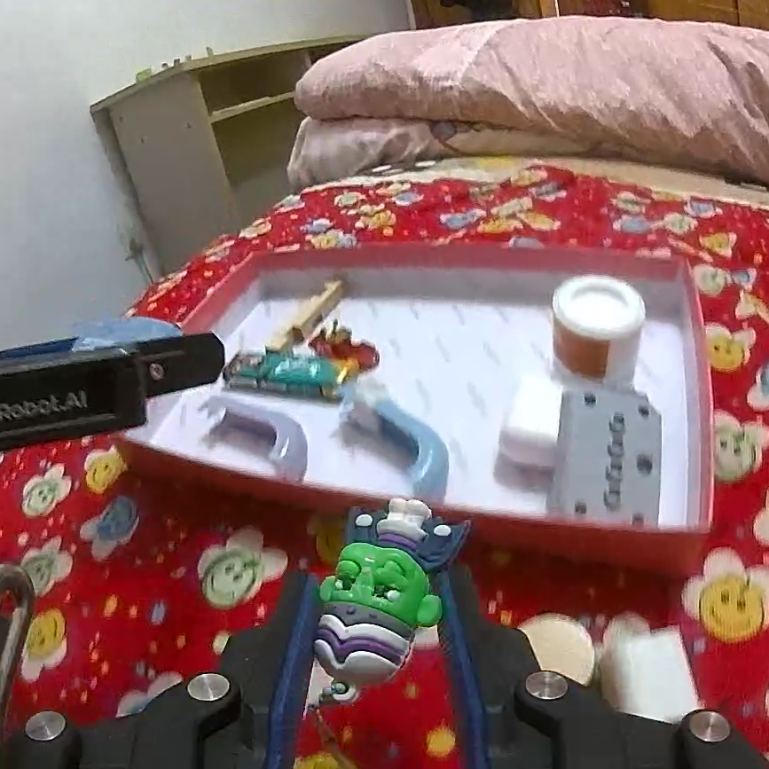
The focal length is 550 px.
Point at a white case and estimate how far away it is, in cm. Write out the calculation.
Position in the image: (529, 429)
Opposite edges: (505, 418), (559, 425)
Size in the image = √((559 − 505)² + (425 − 418)²) = 54 px
Physical size ≈ 2.2 cm
Depth = focal length × physical size ÷ size in the image = 550 × 2.2 ÷ 54 = 22.4 cm
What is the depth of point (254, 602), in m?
0.211
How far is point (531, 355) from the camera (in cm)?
27.1
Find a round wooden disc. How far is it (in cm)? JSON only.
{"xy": [558, 646], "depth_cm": 16.3}
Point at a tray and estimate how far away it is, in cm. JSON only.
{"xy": [700, 379], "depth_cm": 20.7}
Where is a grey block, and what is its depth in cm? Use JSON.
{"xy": [606, 459], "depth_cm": 19.4}
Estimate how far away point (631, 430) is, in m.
0.197
